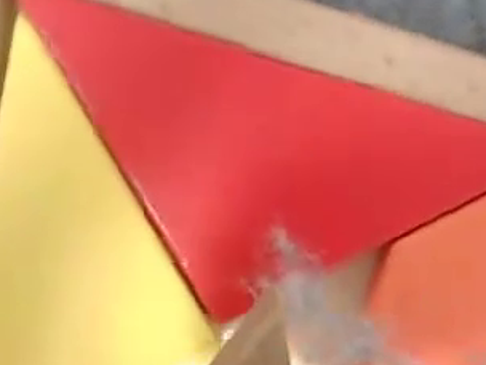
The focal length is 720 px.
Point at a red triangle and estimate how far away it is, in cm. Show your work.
Position in the image: (240, 144)
Edge pixels: (209, 313), (287, 64)
Size in the image = √((287 − 209)² + (313 − 64)²) = 261 px
True size ≈ 4.8 cm
Depth = focal length × true size ÷ size in the image = 720 × 4.8 ÷ 261 = 13.2 cm
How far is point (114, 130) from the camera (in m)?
0.129
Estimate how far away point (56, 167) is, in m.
0.132
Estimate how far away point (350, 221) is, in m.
0.133
